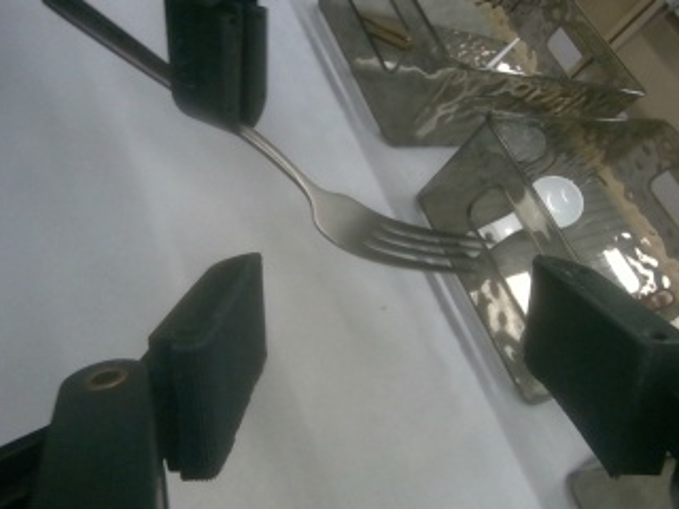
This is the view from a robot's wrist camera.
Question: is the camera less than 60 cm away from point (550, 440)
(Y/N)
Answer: Y.

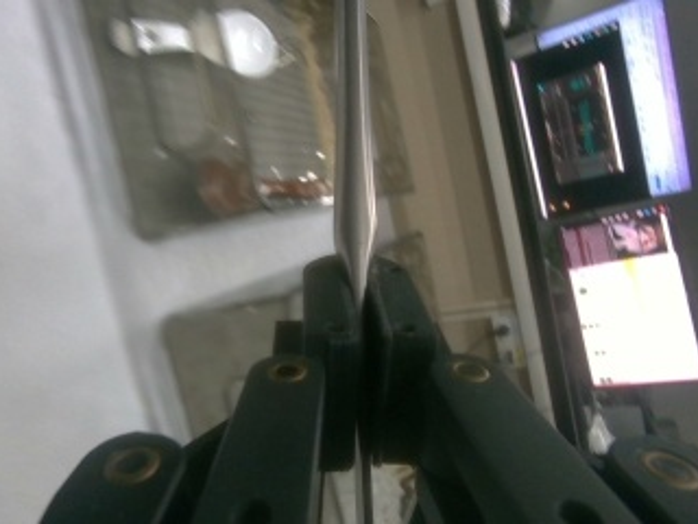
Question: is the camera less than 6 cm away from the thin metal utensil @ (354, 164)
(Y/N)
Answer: N.

